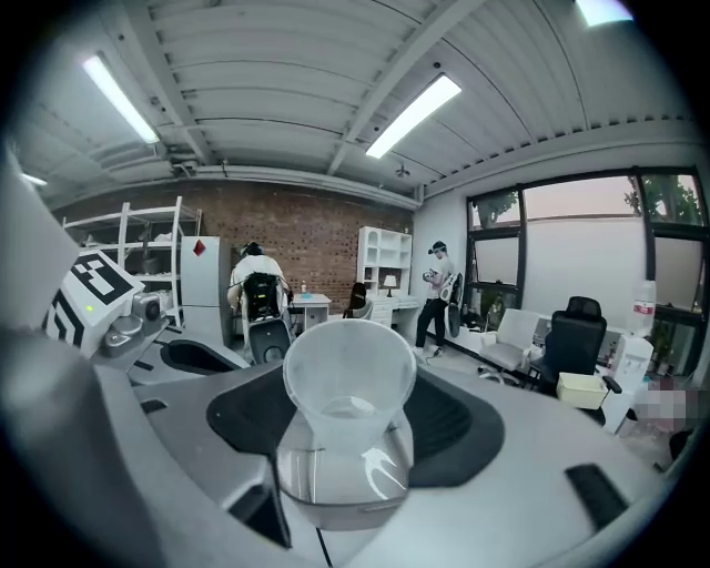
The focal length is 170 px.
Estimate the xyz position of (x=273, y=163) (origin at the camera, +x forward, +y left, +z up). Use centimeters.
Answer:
(224.2, 132.7, 192.7)

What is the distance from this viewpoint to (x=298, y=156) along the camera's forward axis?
7.004 ft

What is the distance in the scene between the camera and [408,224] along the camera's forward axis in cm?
330.3

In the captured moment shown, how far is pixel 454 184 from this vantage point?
2.27m

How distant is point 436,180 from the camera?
2.59 metres

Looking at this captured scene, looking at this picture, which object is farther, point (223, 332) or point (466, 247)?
point (466, 247)

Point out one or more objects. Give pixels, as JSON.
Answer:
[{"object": "clear cup", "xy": [348, 373]}]

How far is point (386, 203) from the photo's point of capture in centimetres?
306.7

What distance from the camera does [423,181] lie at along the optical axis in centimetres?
270.1

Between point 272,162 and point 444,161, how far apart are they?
2.67 meters

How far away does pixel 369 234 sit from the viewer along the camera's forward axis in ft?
9.05

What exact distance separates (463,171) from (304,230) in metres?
2.73

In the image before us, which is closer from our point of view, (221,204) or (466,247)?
(221,204)

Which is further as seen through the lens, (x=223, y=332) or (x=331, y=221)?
(x=331, y=221)

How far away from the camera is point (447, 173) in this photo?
2.31 metres

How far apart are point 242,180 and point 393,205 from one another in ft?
8.82

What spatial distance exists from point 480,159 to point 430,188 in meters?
1.08

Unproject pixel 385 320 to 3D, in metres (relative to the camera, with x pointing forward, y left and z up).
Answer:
(2.548, -0.473, -0.594)
